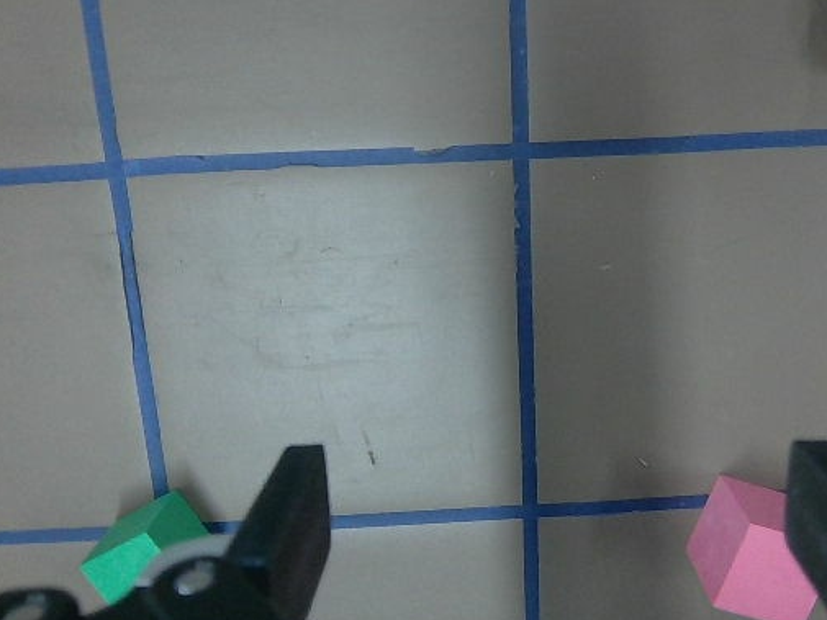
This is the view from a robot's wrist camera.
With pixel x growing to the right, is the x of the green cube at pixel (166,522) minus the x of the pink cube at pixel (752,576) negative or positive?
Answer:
Negative.
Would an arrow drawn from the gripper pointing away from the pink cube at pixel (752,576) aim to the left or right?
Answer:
Left.
